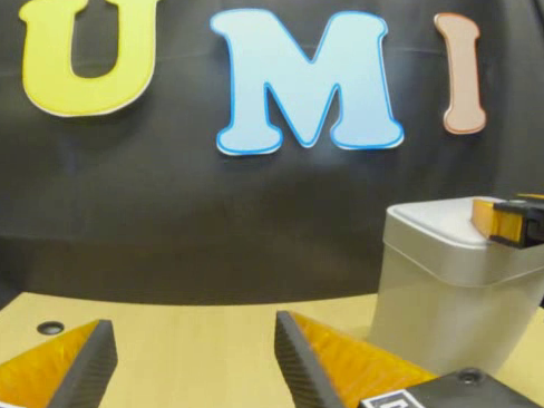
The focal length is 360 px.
Which is nearer to us in this shot, the point at (379, 153) or the point at (191, 384)? -> The point at (191, 384).
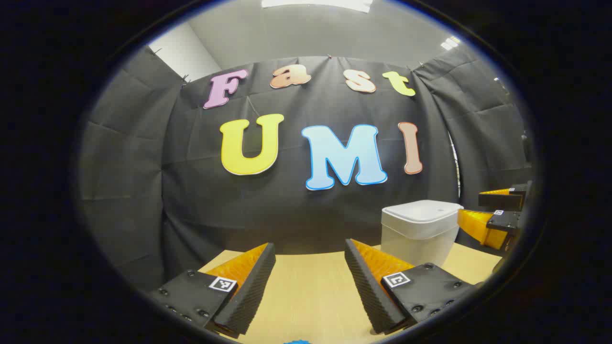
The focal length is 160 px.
Which is nearer to us in this shot, the point at (224, 178) or the light wooden table at pixel (306, 291)? -> The light wooden table at pixel (306, 291).
